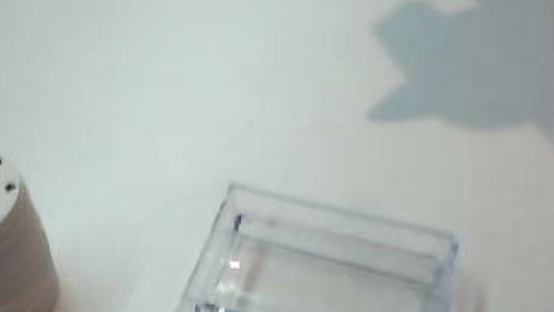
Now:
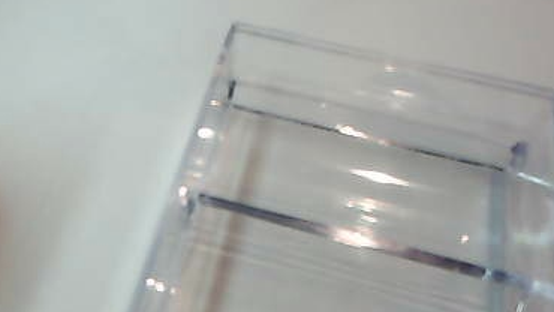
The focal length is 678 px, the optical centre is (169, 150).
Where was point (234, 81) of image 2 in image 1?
[239, 216]
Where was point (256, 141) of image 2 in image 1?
[255, 262]
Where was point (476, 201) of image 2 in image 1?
[412, 310]
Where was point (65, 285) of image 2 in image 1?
out of view
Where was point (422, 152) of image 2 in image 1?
[376, 272]
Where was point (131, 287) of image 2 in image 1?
out of view
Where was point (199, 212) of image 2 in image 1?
out of view
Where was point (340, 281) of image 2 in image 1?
out of view
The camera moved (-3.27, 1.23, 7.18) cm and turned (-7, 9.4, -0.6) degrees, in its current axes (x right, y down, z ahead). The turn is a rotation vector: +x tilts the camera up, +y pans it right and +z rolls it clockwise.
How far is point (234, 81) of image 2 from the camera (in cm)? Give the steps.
In image 1: (239, 216)
Lens distortion: small
Corrected for the turn = (239, 216) rotated by (7, -9.4, 0.6) degrees = (127, 133)
Parallax in x = 127 - 234 = -107 px
Pixels from centre = 127 - 169 = -42 px
Depth = (focal length × move right - pixels from centre × move ahead) / parallax = (678 × (-3.27) - (-42) × 7.18) / (-107) = (-2217.06 - (-301.56)) / (-107) = -1915.5 / (-107) = 17.9 cm
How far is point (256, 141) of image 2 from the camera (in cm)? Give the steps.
In image 1: (255, 262)
Lens distortion: small
Corrected for the turn = (255, 262) rotated by (7, -9.4, 0.6) degrees = (142, 178)
Parallax in x = 142 - 256 = -114 px
Pixels from centre = 142 - 169 = -27 px
Depth = (focal length × move right - pixels from centre × move ahead) / parallax = (678 × (-3.27) - (-27) × 7.18) / (-114) = (-2217.06 - (-193.86)) / (-114) = -2023.2 / (-114) = 17.7 cm
